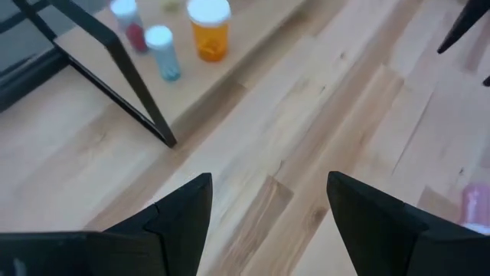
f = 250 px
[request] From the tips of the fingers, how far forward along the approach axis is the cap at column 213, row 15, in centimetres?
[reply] ~19.1 centimetres.
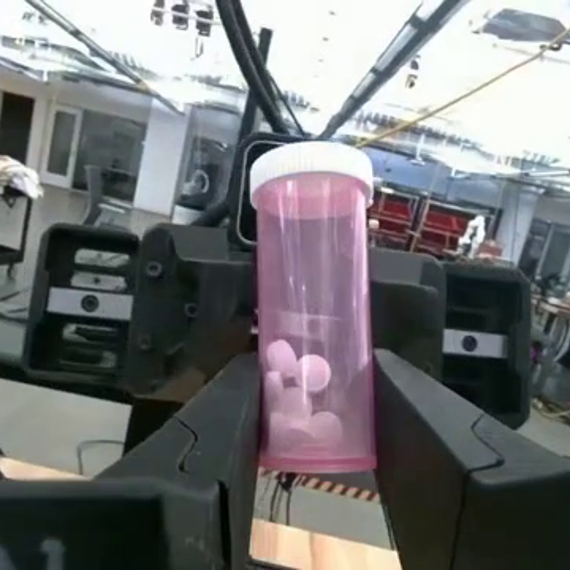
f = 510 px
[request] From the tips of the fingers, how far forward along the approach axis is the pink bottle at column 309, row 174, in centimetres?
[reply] ~0.9 centimetres.
